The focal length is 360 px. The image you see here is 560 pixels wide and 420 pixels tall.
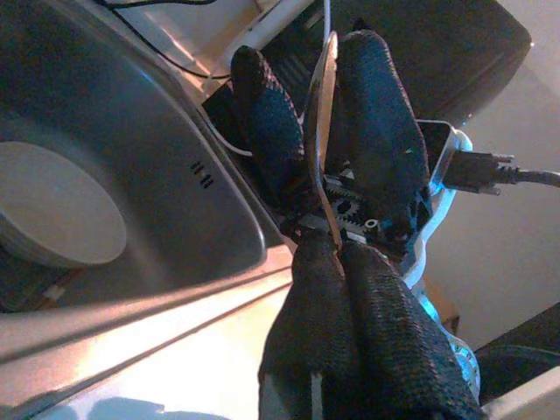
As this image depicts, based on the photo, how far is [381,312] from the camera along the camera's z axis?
0.064 m

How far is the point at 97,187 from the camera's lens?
437mm

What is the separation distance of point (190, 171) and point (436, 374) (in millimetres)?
457

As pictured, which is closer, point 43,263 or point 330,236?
point 330,236

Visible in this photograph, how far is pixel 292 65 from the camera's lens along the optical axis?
0.532m

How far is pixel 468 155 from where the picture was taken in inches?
6.43

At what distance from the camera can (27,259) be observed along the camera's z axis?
0.330 metres

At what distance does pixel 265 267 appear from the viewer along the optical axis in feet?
1.256

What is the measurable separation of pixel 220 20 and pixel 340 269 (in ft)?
2.003

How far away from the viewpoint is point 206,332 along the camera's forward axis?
0.229m

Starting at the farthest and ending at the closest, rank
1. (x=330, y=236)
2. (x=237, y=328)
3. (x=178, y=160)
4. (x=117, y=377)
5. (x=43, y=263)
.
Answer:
(x=178, y=160) → (x=43, y=263) → (x=237, y=328) → (x=117, y=377) → (x=330, y=236)

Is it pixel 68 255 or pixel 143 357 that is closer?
pixel 143 357

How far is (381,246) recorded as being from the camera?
148 mm

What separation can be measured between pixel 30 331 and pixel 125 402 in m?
0.050

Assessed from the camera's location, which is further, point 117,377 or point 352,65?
point 117,377

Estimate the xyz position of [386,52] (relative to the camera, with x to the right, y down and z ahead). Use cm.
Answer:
(3.2, -4.9, 10.9)

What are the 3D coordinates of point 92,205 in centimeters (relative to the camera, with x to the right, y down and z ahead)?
(-22.5, -0.8, 41.9)

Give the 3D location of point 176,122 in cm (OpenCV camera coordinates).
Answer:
(-14.4, -12.0, 48.1)

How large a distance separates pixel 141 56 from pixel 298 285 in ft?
1.653

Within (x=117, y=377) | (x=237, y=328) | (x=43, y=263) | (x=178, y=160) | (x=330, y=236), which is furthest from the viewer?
(x=178, y=160)

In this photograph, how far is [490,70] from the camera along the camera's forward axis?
450 millimetres

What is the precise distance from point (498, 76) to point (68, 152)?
22.36 inches

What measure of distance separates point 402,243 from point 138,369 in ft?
0.441
